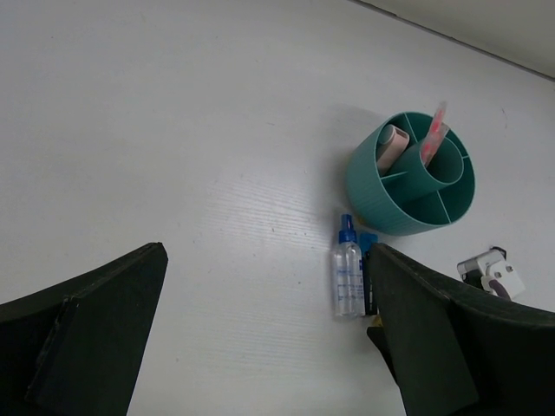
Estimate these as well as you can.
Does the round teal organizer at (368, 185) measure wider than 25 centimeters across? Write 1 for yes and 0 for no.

0

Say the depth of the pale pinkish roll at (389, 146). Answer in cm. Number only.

40.1

